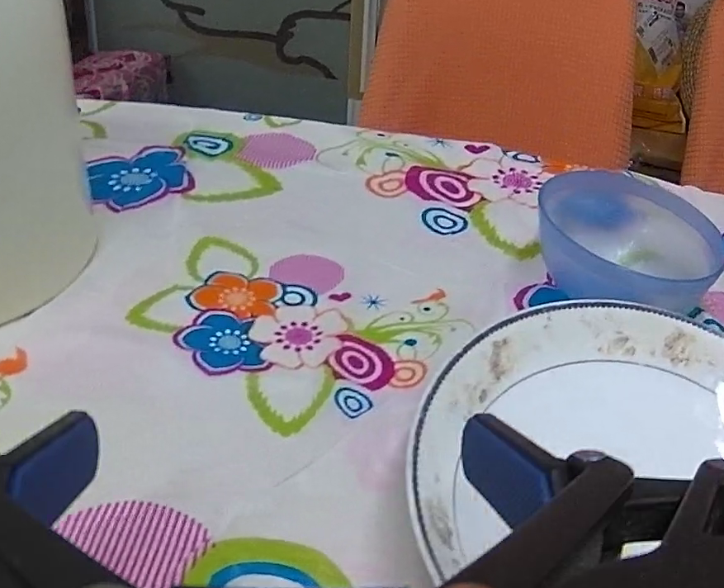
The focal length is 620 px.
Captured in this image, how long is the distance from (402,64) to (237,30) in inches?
29.35

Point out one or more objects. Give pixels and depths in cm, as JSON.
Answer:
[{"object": "dirty white plate", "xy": [635, 431], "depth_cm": 22.3}, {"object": "floral tablecloth", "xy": [255, 252], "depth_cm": 31.1}, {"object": "blue plastic bowl", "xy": [631, 241], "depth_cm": 32.9}]

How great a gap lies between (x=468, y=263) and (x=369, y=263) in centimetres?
5.2

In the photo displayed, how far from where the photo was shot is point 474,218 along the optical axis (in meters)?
0.355

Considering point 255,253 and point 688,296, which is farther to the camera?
point 255,253

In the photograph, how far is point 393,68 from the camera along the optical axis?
82.0cm

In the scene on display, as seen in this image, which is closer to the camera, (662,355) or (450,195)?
(662,355)

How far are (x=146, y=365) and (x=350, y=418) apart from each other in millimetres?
86

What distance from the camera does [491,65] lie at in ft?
2.606

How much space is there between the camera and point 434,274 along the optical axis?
0.307 meters

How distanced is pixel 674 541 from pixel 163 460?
17.6cm

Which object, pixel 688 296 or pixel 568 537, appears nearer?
pixel 568 537

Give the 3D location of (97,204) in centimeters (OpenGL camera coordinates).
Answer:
(-15.6, 5.3, -34.0)

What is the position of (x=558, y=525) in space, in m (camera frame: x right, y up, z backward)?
(0.028, -0.033, -0.080)

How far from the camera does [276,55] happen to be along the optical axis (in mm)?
1409

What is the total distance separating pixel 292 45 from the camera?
1391 mm

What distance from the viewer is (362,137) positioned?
435 millimetres

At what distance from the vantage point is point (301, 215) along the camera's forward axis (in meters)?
0.345
